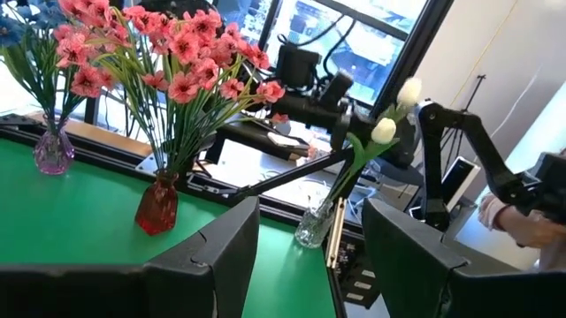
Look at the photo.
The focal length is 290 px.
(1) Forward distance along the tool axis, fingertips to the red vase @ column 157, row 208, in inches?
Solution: 13.1 in.
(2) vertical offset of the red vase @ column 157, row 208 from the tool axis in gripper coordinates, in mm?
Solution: Down: 184 mm.
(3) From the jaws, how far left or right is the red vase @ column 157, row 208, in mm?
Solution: Left: 229 mm.
